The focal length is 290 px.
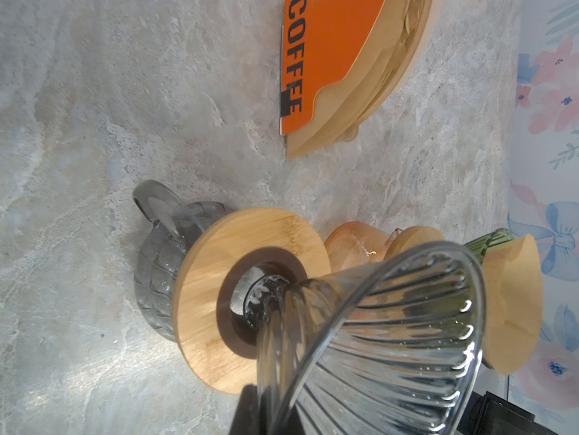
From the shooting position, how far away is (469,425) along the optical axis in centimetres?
42.4

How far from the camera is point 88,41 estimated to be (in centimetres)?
19.3

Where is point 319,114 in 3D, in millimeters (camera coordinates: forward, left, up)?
(249, -24, 79)

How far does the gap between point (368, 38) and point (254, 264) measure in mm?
173

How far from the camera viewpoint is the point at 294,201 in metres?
0.302

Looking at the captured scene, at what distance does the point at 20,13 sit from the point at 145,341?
223mm

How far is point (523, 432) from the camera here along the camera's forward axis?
1.231ft

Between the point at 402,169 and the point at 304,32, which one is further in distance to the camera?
the point at 402,169

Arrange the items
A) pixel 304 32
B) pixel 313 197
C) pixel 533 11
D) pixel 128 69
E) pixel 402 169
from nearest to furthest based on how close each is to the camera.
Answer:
1. pixel 128 69
2. pixel 304 32
3. pixel 313 197
4. pixel 402 169
5. pixel 533 11

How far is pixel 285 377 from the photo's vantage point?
7.6 cm

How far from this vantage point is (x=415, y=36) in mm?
239

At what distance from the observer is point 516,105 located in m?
0.630

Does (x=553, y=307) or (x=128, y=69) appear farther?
(x=553, y=307)

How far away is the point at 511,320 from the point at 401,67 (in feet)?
0.690

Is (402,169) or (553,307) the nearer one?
(402,169)

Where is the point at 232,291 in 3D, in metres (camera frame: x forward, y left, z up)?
(0.148, 0.030, -0.037)

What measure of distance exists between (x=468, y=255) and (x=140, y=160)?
0.704 ft

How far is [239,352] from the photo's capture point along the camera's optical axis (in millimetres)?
152

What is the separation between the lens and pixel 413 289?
12.6cm

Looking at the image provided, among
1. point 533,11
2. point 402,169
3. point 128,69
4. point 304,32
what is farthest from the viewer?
point 533,11

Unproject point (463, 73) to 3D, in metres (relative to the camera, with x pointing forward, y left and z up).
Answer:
(0.468, -0.262, 0.202)

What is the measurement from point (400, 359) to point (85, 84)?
24.8cm

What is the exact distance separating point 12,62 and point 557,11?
800 mm
